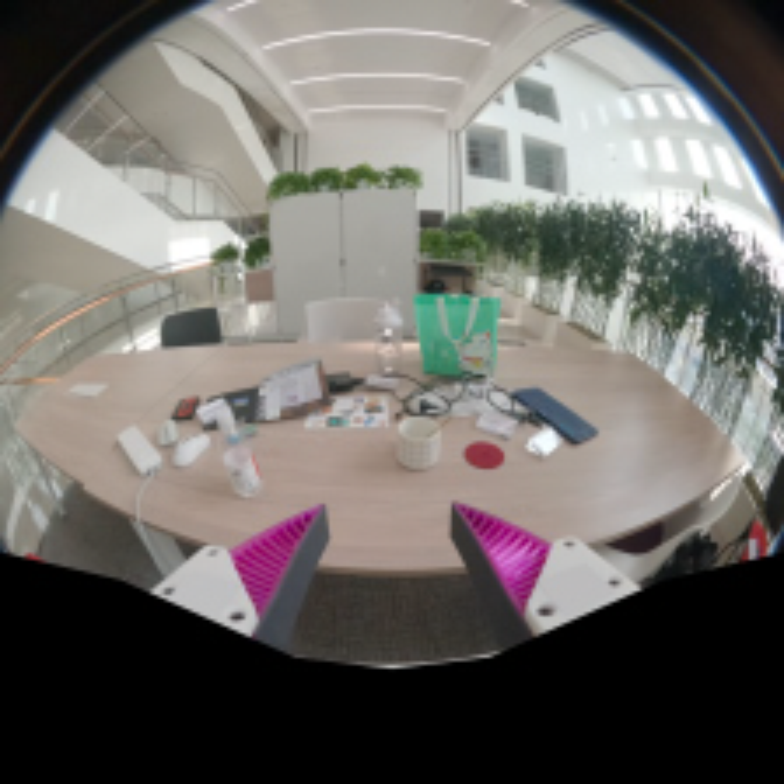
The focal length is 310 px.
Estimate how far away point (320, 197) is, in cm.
261.2
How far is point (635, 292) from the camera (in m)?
2.14
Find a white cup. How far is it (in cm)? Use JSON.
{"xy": [421, 442], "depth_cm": 57.7}
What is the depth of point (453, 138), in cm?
587.9
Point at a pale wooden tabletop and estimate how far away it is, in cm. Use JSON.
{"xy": [351, 491], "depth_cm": 54.5}
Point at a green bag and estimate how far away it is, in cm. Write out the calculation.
Position in the image: (456, 337)
Opposite edges: (456, 295), (456, 376)
Size in the image = 376 - 295 = 81 px
True size ≈ 25.4 cm
Distance = focal length · true size / size in the image = 310 · 25.4 / 81 = 97.2 cm
